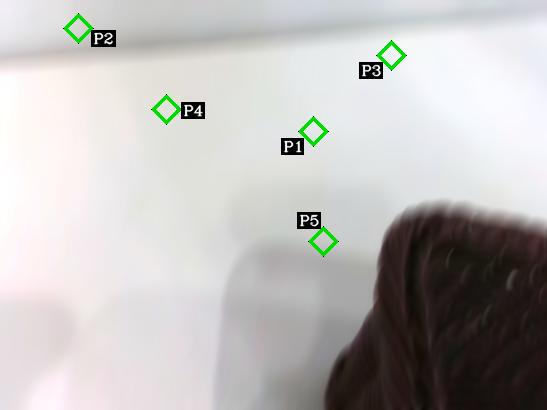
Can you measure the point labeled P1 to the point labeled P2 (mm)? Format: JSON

{"answer_mm": 157}

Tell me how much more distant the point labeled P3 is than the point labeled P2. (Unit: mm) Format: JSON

{"answer_mm": 59}

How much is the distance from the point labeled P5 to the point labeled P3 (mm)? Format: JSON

{"answer_mm": 171}

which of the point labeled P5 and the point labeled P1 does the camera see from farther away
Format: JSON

{"answer": "point labeled P1"}

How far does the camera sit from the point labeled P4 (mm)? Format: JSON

{"answer_mm": 326}

